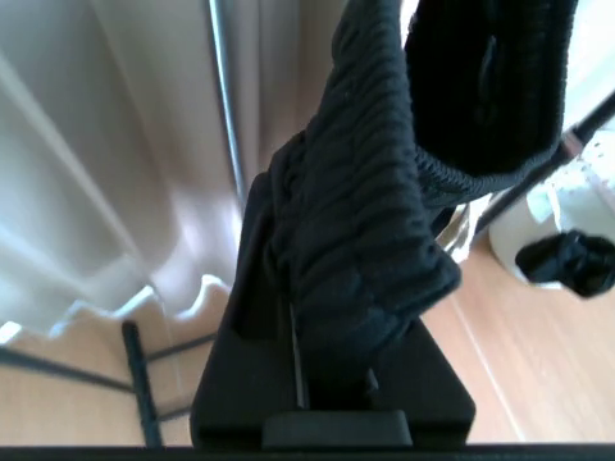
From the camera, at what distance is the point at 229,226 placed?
887 millimetres

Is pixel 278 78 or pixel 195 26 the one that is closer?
pixel 195 26

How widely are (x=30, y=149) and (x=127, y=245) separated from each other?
0.262m

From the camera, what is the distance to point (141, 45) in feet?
1.564

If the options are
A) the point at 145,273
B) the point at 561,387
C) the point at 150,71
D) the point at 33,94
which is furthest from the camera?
the point at 561,387

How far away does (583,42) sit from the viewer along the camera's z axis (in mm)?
736

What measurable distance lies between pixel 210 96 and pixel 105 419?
38.67 inches

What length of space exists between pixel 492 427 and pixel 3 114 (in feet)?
4.262

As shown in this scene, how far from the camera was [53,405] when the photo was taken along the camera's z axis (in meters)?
1.103

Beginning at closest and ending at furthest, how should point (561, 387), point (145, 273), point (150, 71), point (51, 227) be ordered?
point (150, 71) < point (51, 227) < point (145, 273) < point (561, 387)

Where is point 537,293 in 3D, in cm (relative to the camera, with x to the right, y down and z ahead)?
(70.8, 19.7, 134.7)

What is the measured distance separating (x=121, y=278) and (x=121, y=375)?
1.020 ft

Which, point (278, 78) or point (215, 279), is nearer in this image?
point (278, 78)

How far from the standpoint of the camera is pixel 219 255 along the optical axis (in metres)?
1.058

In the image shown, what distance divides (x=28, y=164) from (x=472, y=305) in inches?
47.71

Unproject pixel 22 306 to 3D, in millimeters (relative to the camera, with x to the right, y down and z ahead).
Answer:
(-712, 191, 990)

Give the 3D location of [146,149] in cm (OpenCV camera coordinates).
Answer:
(-25.8, -13.0, 65.4)

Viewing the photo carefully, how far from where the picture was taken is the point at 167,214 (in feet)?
2.695

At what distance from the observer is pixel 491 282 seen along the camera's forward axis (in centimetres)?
135.4

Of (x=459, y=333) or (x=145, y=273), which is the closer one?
(x=145, y=273)

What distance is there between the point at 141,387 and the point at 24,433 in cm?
33.1

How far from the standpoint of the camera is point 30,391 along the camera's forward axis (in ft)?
3.654

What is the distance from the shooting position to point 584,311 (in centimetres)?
133.4
